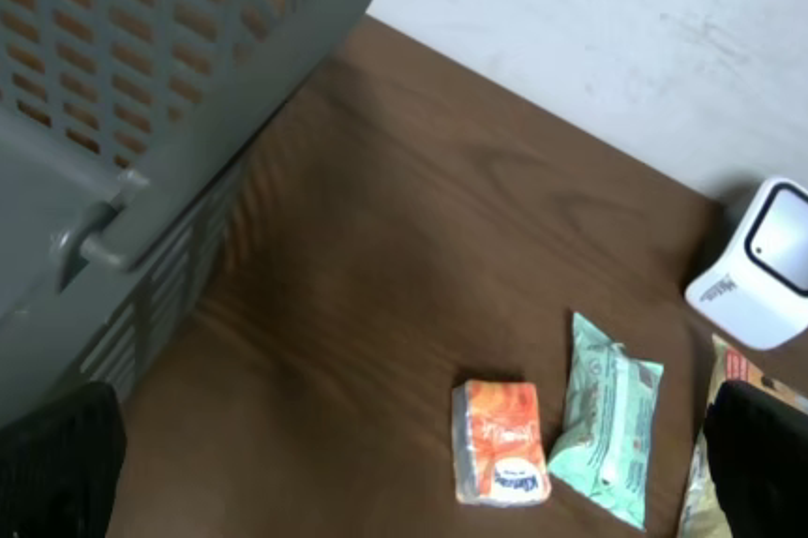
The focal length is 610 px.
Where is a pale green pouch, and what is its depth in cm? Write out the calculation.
Pixel: (602, 447)
Edges: (566, 416), (651, 426)
Apparent size = sqrt((651 - 566)**2 + (426 - 416)**2) = 86 px
Real size ~ 5.8 cm
Depth = focal length * real size / apparent size = 610 * 5.8 / 86 = 41.1 cm
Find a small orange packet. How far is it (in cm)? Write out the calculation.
Pixel: (503, 480)
Edges: (454, 446), (540, 440)
Apparent size = sqrt((540 - 454)**2 + (446 - 440)**2) = 86 px
Real size ~ 5.6 cm
Depth = focal length * real size / apparent size = 610 * 5.6 / 86 = 39.7 cm
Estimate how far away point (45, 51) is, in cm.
33.3
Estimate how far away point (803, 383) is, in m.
0.523
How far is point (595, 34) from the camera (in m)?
0.530
